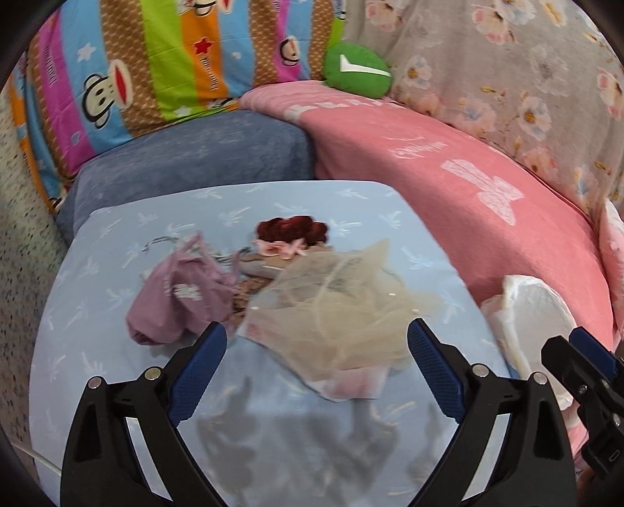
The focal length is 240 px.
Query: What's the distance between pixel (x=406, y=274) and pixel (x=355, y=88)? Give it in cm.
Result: 105.3 centimeters
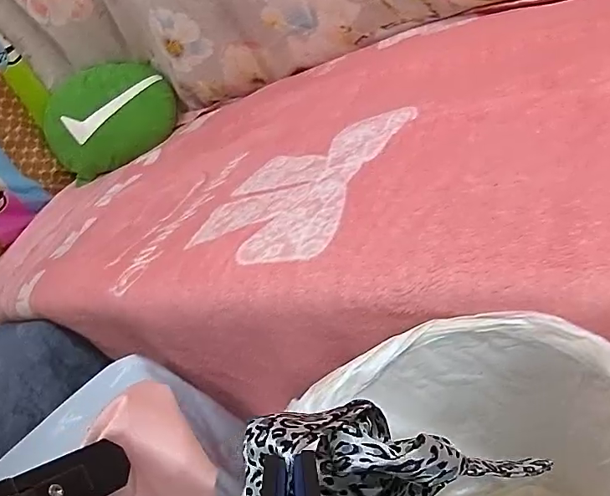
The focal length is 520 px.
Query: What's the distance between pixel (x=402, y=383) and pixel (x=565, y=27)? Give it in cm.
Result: 54.9 centimeters
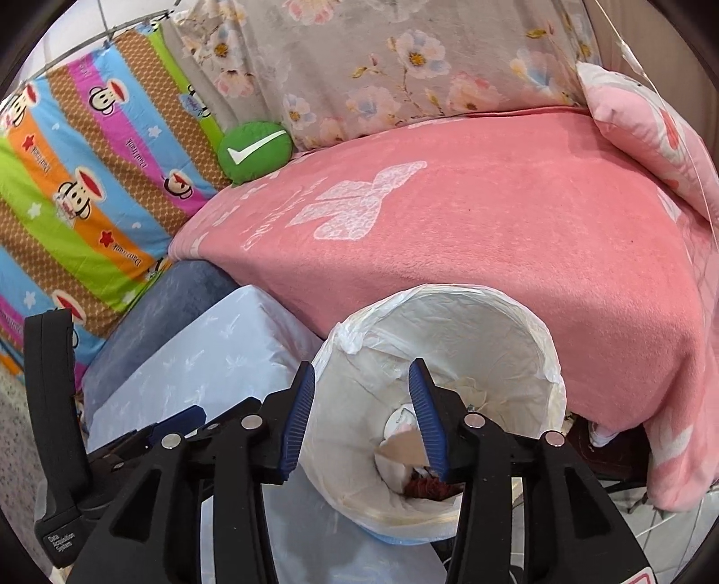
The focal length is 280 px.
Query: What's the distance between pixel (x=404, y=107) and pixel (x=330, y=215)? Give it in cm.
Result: 60.7 centimeters
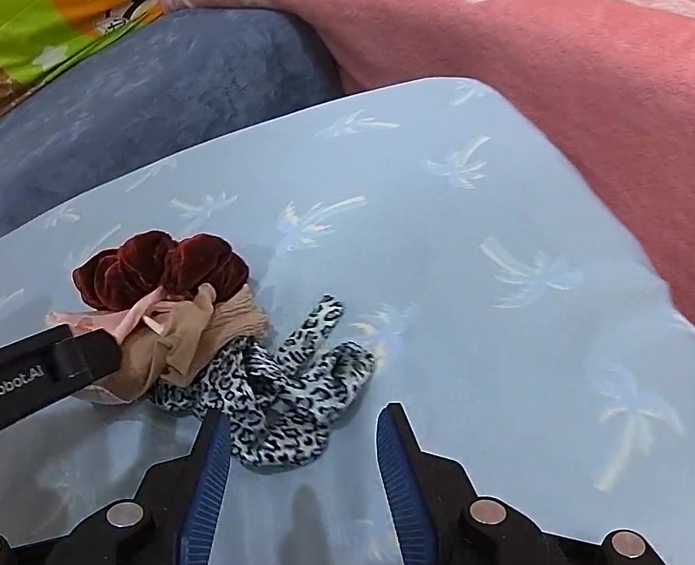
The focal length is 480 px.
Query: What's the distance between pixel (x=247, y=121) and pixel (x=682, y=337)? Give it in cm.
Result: 57.8 centimeters
